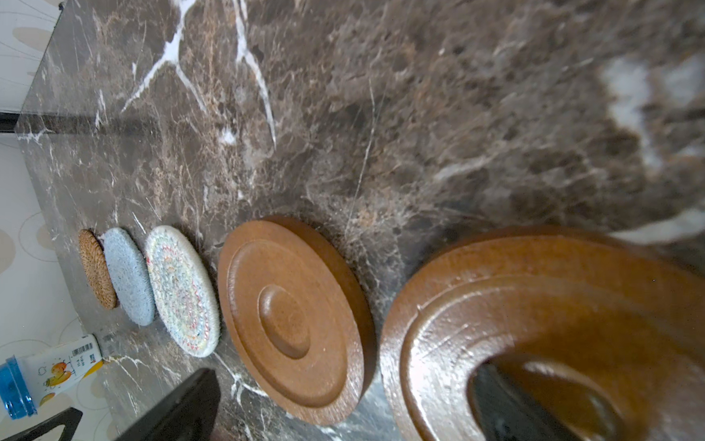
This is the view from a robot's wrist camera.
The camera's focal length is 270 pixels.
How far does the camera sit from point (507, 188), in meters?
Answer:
I'd estimate 0.084 m.
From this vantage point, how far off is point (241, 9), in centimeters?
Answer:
Roughly 12.9 cm.
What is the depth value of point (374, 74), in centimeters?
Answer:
I'd estimate 10.0 cm.
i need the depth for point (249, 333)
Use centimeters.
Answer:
Roughly 16.7 cm from the viewpoint.
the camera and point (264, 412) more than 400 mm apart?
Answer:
No.
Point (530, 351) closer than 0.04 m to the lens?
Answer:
No.
